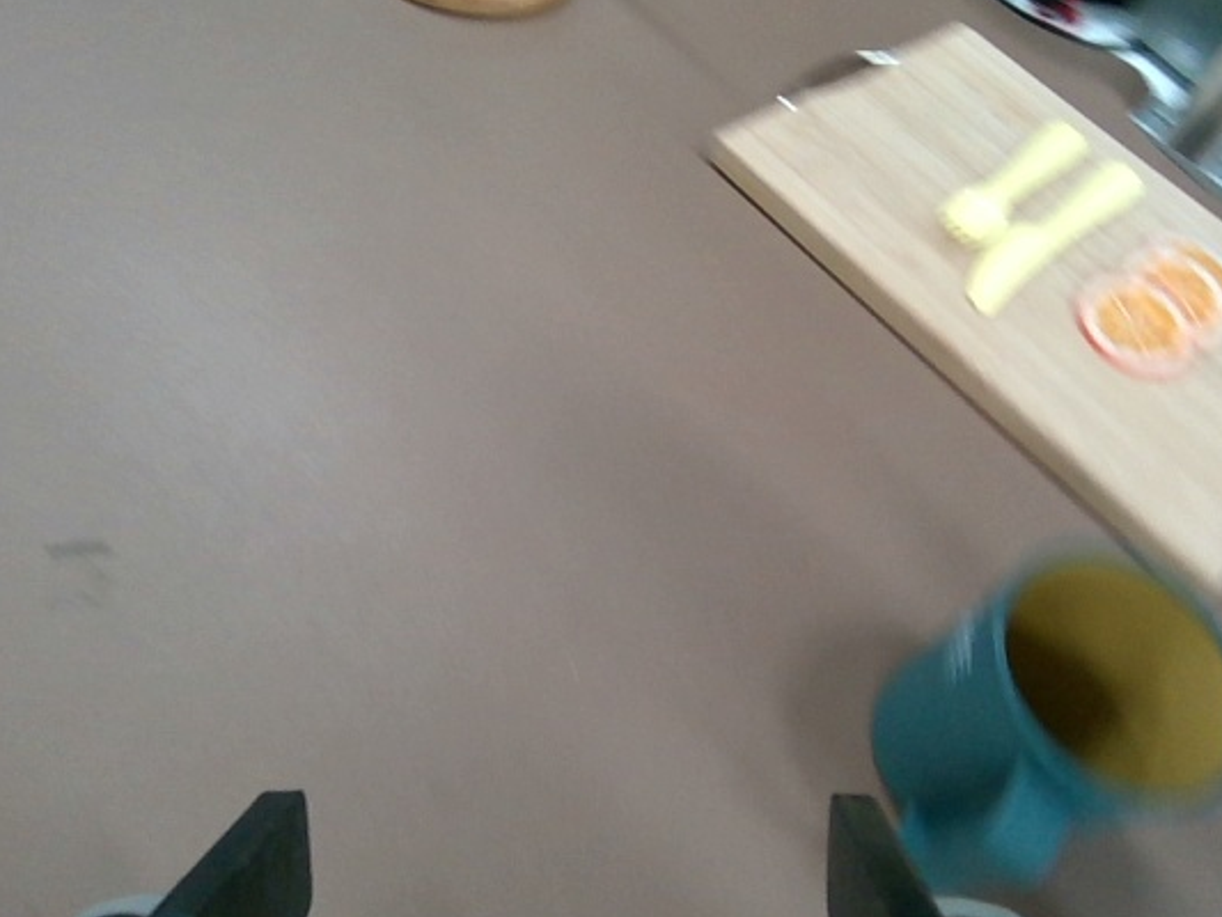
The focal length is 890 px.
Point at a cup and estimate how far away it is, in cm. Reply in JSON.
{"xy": [1083, 704], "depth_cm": 30.8}
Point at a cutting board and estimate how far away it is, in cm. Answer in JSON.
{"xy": [1195, 464], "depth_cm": 42.1}
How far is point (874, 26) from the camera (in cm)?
58.4
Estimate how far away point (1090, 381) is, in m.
0.434
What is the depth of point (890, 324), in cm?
44.6
